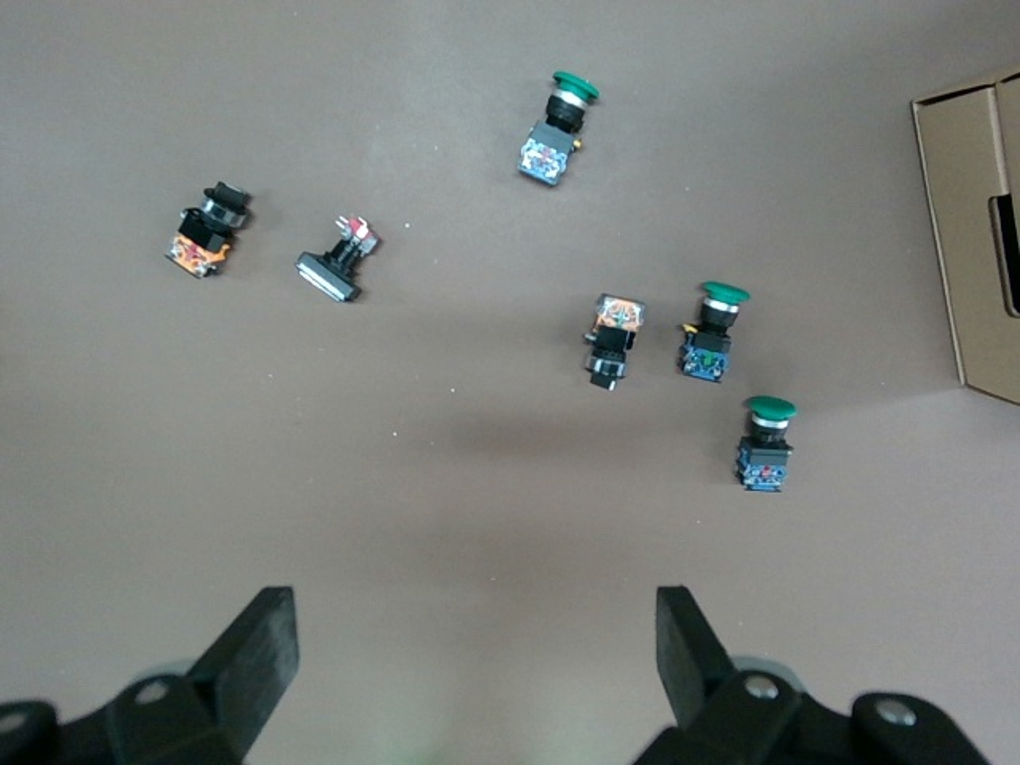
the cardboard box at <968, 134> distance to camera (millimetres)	430
